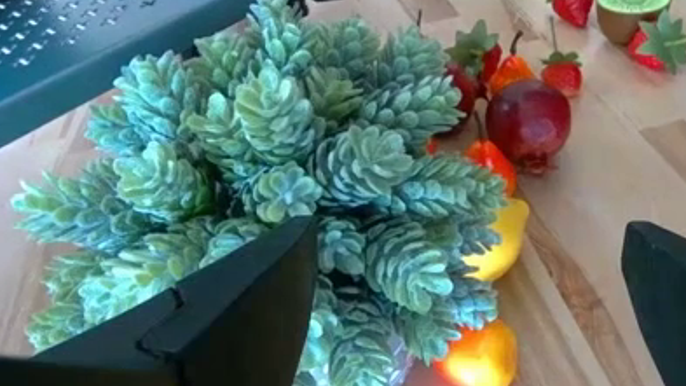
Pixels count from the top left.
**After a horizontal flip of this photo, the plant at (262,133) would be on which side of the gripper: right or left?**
right

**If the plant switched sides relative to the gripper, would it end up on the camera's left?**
no

